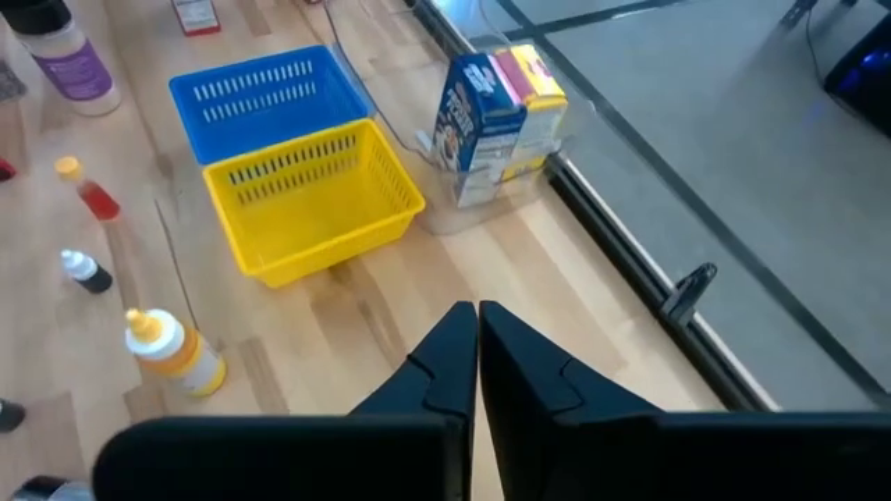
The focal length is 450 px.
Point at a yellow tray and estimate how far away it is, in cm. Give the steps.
Position in the image: (316, 196)
Edge pixels: (294, 140), (341, 260)
Apparent span = √((341 - 294)² + (260 - 140)²) = 129 px
Physical span ≈ 11.5 cm
Depth = focal length · physical span / apparent span = 450 · 11.5 / 129 = 40.1 cm
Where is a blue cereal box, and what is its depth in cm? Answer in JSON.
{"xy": [481, 117], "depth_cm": 34.4}
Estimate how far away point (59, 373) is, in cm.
32.8
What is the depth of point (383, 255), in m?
0.41
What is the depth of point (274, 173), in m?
0.41
